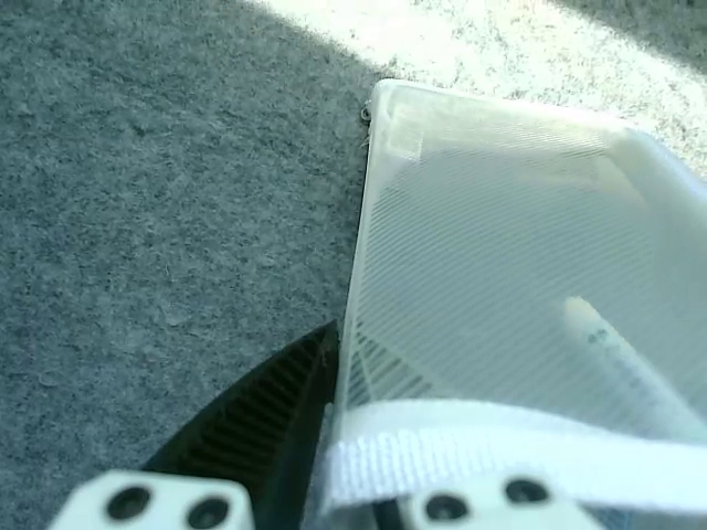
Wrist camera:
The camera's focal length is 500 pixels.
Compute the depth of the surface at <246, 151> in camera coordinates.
24.9 centimetres from the camera.
